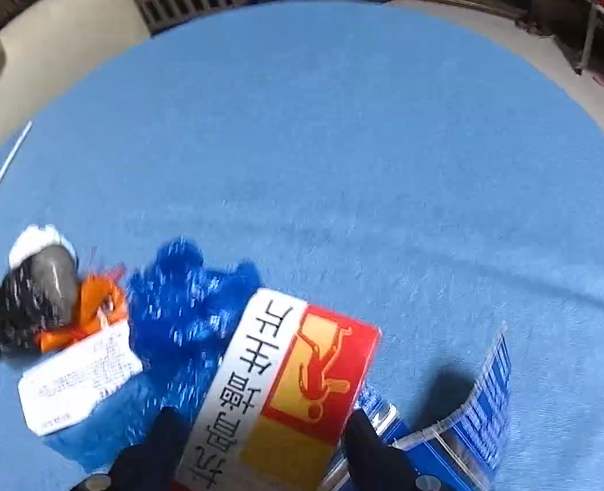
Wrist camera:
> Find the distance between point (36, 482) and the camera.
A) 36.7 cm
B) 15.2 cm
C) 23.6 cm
B)
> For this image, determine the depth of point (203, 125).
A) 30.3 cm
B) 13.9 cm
A)
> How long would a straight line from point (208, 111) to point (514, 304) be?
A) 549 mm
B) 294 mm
B)
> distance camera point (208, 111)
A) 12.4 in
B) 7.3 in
A)
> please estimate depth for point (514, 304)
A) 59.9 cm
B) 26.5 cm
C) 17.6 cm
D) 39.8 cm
C)
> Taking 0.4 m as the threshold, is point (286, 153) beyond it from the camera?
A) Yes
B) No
B)
